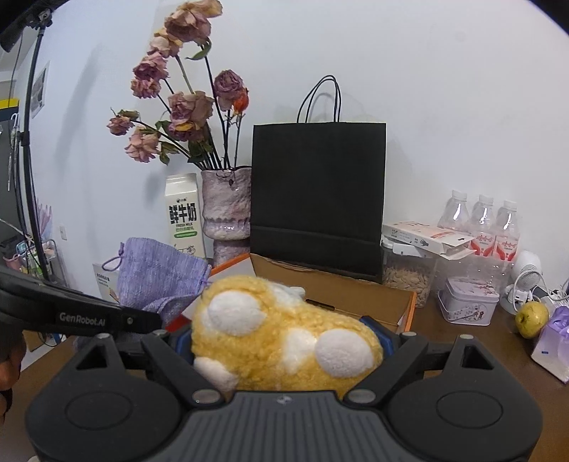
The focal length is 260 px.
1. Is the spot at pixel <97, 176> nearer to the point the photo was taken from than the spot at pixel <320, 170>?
No
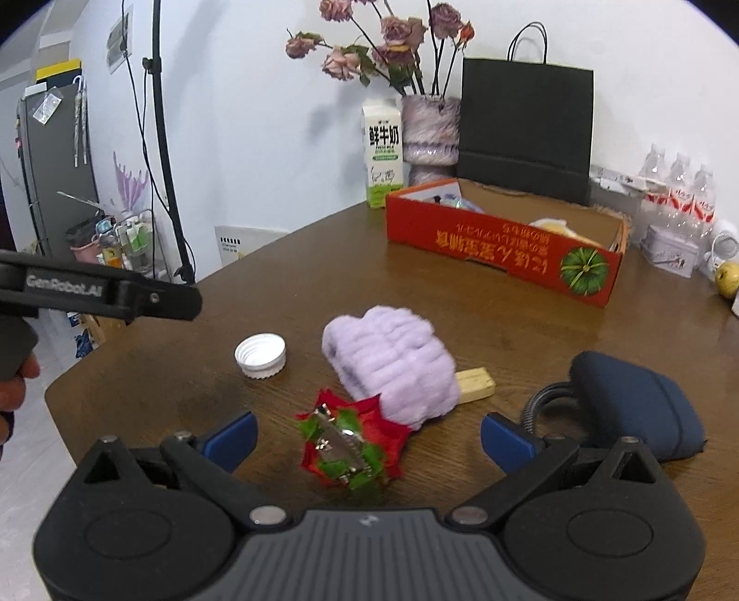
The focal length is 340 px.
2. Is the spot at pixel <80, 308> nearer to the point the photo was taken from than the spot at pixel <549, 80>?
Yes
